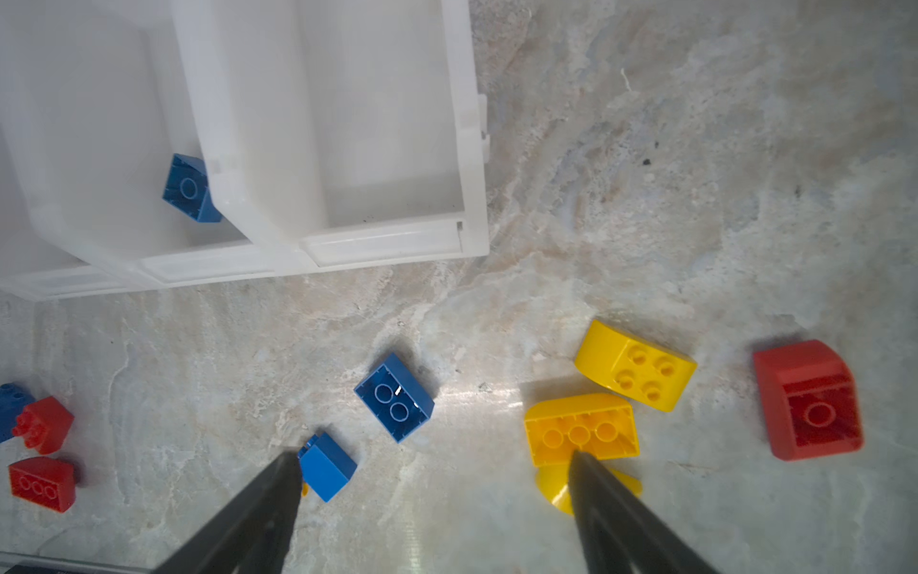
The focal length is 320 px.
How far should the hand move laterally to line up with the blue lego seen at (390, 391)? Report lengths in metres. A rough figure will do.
0.03 left
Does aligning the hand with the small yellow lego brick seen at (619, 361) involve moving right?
Yes
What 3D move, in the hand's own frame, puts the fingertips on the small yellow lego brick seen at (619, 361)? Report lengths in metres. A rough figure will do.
0.11 right, then 0.04 down, then 0.09 forward
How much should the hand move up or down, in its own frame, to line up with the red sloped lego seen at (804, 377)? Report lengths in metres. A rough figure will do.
0.03 down
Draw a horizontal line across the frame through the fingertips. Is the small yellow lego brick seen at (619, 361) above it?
Yes
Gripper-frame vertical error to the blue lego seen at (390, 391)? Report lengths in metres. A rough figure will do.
0.08 down
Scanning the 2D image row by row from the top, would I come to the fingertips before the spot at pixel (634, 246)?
No
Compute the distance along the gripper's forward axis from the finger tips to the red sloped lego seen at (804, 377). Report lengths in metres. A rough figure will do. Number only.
0.07
